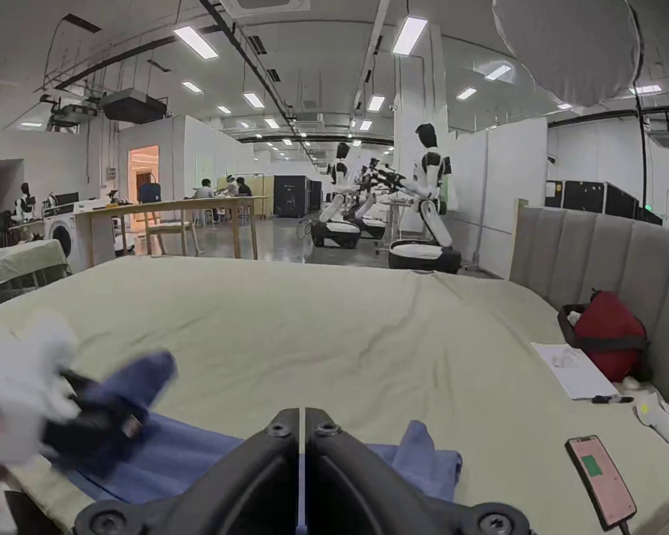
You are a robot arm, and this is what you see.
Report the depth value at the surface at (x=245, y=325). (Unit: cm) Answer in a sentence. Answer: Along the camera's viewing axis, the surface at (x=245, y=325) is 59.1 centimetres out.
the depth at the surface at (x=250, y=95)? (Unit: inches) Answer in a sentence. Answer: The surface at (x=250, y=95) sits 249.5 inches from the camera.
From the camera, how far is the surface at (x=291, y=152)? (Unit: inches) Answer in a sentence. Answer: The distance between the lens and the surface at (x=291, y=152) is 305.7 inches.
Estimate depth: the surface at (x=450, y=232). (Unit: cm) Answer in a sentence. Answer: The camera sees the surface at (x=450, y=232) at a depth of 395.3 centimetres.
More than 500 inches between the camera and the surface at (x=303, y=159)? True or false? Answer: False
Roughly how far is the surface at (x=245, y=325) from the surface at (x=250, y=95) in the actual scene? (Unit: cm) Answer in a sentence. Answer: The Euclidean distance from the surface at (x=245, y=325) to the surface at (x=250, y=95) measures 773.1 centimetres.
